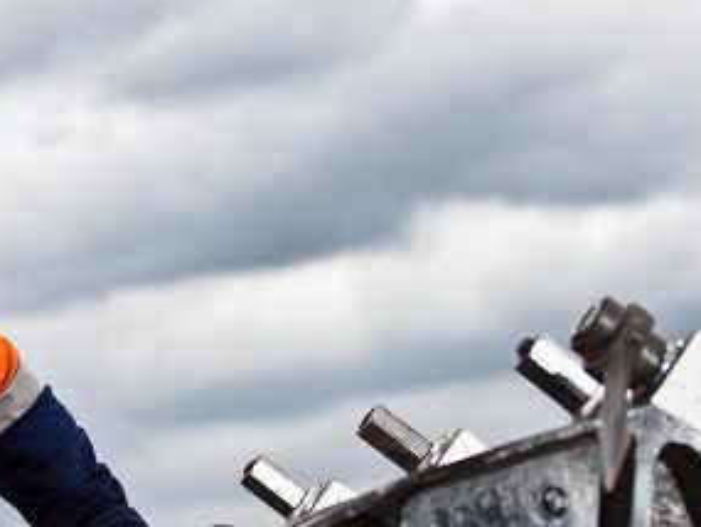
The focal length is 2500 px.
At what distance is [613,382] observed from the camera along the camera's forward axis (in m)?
3.40

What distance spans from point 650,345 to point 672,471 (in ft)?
0.67

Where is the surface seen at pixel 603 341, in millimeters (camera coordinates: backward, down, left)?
(-3396, 105, -343)

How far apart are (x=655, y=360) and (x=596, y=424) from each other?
132 millimetres

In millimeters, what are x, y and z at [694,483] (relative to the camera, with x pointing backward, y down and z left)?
(-3546, 312, -488)

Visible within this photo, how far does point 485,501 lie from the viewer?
137 inches

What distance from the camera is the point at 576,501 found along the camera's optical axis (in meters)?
3.52

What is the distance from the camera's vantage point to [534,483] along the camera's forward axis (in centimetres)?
351

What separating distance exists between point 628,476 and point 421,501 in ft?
0.98

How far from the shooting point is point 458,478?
137 inches

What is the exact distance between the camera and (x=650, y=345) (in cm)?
347

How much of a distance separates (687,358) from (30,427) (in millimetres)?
2524

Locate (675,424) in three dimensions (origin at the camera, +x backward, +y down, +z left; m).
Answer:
(-3.52, 0.23, -0.46)

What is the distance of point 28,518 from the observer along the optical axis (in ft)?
18.9

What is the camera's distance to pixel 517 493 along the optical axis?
3.50 meters

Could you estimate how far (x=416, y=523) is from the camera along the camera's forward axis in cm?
345

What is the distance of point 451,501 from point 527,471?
0.12 m
